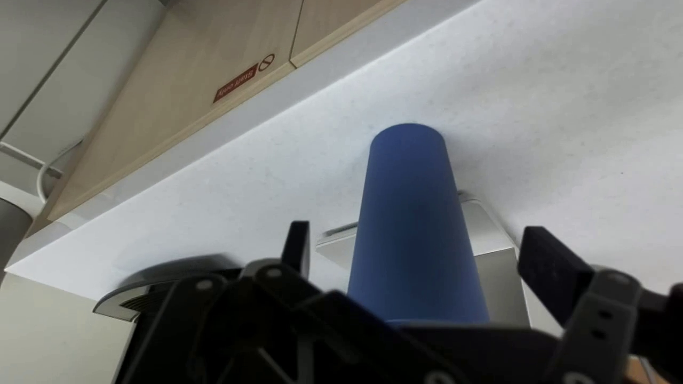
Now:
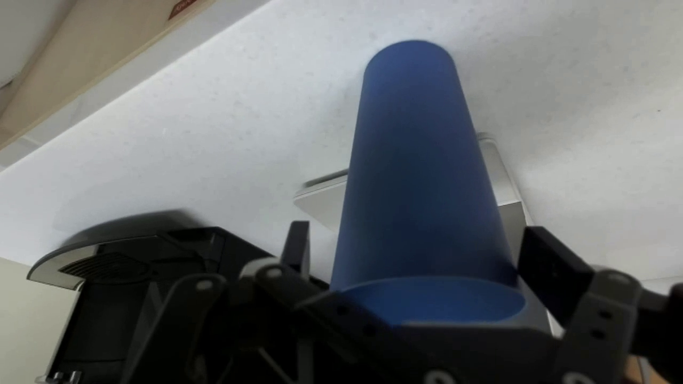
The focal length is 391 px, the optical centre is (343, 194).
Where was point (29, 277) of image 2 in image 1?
[94, 310]
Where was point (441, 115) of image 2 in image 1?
[419, 195]
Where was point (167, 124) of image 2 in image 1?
[213, 190]
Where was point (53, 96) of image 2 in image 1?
[119, 159]
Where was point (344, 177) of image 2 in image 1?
[355, 228]
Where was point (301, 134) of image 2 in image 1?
[319, 196]
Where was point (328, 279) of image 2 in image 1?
hidden
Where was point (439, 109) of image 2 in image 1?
[418, 190]
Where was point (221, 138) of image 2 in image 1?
[255, 199]
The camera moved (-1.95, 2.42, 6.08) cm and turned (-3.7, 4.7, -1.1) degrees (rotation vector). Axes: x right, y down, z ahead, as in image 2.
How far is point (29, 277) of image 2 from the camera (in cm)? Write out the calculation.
Same point in image 1: (94, 310)
Lens distortion: small
Without the rotation = (94, 310) rotated by (3.7, -4.7, 1.1) degrees = (49, 284)
Parallax in x = 49 − 29 = 20 px
Pixels from centre = 49 − 343 = -294 px
Depth = (focal length × move right − pixels from centre × move ahead) ÷ parallax = (391 × (-1.95) − (-294) × 6.08) ÷ 20 = (-762.45 − (-1787.52)) ÷ 20 = 1025.07 ÷ 20 = 51.3 cm
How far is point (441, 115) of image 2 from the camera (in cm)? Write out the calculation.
Same point in image 1: (419, 195)
Lens distortion: small
Without the rotation = (419, 195) rotated by (3.7, -4.7, 1.1) degrees = (386, 171)
Parallax in y = 171 − 115 = 56 px
Pixels from centre = 171 − 194 = -23 px
Depth = (focal length × move down − pixels from centre × move ahead) ÷ parallax = (391 × 2.42 − (-23) × 6.08) ÷ 56 = (946.22 − (-139.84)) ÷ 56 = 1086.06 ÷ 56 = 19.4 cm
